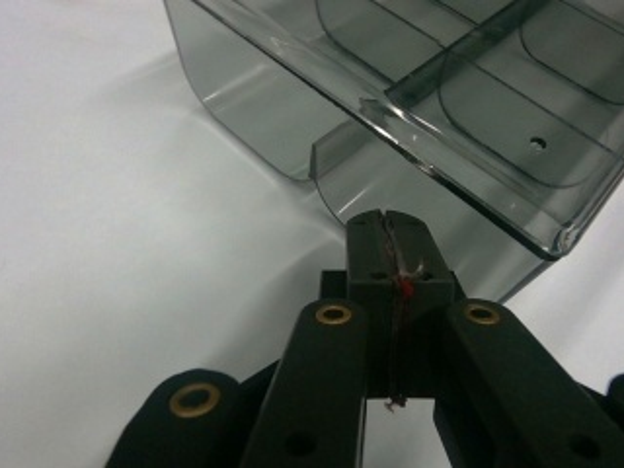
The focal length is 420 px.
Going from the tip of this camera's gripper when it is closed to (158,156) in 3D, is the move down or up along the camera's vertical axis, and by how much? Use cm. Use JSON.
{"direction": "up", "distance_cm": 3.3}

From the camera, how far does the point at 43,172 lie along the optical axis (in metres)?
0.139

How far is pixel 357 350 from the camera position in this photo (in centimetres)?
6.2

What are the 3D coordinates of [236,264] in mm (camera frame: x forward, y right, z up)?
(125, -21, -9)

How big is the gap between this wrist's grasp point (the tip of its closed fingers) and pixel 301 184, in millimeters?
42

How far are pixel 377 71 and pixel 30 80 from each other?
0.127m

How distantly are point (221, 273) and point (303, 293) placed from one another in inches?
0.95

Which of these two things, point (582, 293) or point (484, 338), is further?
point (582, 293)

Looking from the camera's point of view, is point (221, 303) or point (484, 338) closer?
point (484, 338)

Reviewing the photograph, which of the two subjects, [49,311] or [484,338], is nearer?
[484,338]

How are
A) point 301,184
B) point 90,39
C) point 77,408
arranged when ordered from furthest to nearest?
1. point 90,39
2. point 301,184
3. point 77,408

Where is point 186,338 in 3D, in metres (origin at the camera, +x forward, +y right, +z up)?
(0.113, -0.033, -0.027)

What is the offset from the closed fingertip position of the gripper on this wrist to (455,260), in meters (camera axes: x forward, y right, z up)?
(0.002, 0.022, 0.000)

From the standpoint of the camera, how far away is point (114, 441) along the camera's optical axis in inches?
3.98

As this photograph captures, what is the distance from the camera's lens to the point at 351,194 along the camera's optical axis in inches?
5.07

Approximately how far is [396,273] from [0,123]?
14.5 cm

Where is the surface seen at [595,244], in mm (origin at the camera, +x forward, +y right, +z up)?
(132, 93, -4)

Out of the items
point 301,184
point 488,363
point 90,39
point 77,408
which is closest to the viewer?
point 488,363

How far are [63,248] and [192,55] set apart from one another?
68 mm

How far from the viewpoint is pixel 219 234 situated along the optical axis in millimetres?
129

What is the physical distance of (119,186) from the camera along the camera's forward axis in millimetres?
137

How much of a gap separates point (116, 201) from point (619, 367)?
0.508 ft

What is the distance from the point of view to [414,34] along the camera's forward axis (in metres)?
0.180

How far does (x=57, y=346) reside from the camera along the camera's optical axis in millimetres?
112

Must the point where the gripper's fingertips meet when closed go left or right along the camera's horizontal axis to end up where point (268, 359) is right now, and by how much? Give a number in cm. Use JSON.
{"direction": "left", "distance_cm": 2.9}

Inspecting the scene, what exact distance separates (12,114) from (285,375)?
147 mm

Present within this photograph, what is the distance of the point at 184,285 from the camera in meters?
0.121
